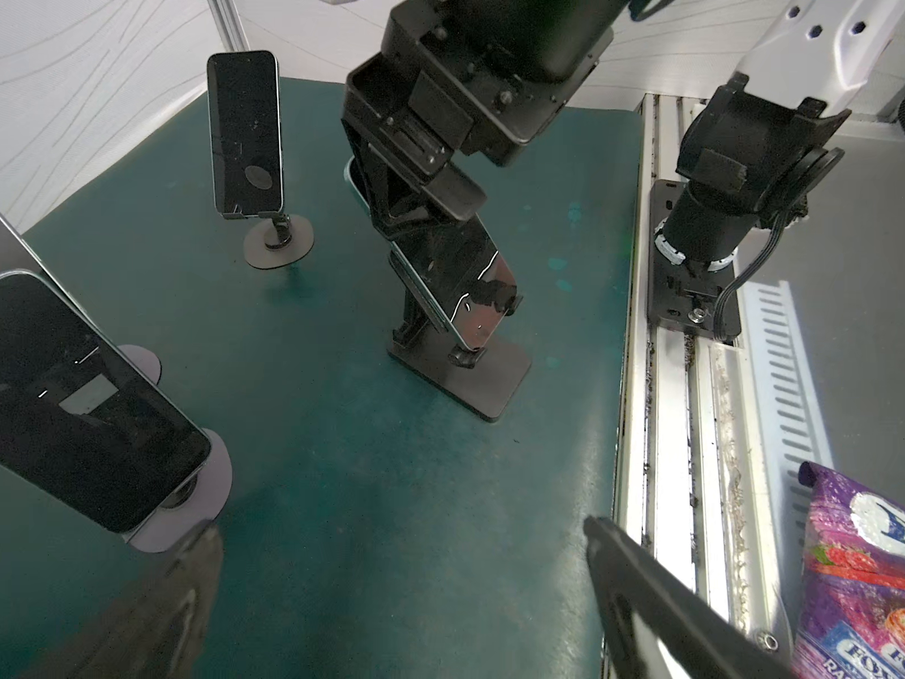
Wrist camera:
### Is the round-based stand @ (169,524) found on the right side of the jaws from the camera's view?
No

### What is the remaining forward travel for the fingers to reach the phone @ (3,366)?
9.2 centimeters

### Distance from the jaw tips to the round-based stand @ (169,524) along the approach axis?
12.4 centimeters

### left shift needed to align gripper with the phone @ (3,366)?
Yes

